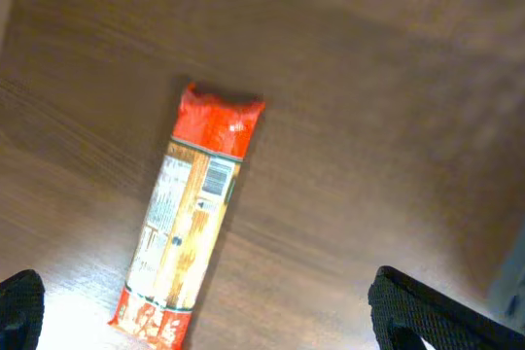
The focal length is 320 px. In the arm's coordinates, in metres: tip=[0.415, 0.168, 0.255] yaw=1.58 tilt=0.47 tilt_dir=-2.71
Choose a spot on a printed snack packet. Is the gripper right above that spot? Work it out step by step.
Printed snack packet: pixel (215, 124)
Where the gripper would land: (266, 199)
Gap right in the picture ≈ -0.051 m
Gap up in the picture ≈ 0.079 m
Picture right, in the arm's axes = (cos(yaw), sin(yaw)) = (cos(1.58), sin(1.58)) = (-0.009, 1.000)
Picture up, in the arm's axes = (-sin(yaw), cos(yaw)) = (-1.000, -0.009)
Move = gap right × picture right + gap up × picture up = -0.051 × (-0.009, 1.000) + 0.079 × (-1.000, -0.009) = (-0.079, -0.052) m
Goal = tip + move = (0.415, 0.168) + (-0.079, -0.052) = (0.336, 0.116) m
Distance to move = √((-0.079)² + (-0.052)²) = 0.095 m
Lined up (within 0.02 m)? 0.095 ≥ 0.02, so no
